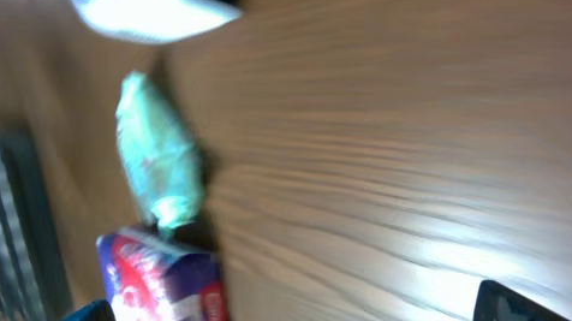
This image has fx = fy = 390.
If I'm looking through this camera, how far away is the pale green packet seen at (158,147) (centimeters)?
Estimated at 30.6 centimeters.
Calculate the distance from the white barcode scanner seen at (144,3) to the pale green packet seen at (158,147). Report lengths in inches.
Looks like 4.6 inches.
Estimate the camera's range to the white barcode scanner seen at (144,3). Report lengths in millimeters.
Depth: 219 millimeters.
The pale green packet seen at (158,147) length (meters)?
Looks like 0.124 meters.
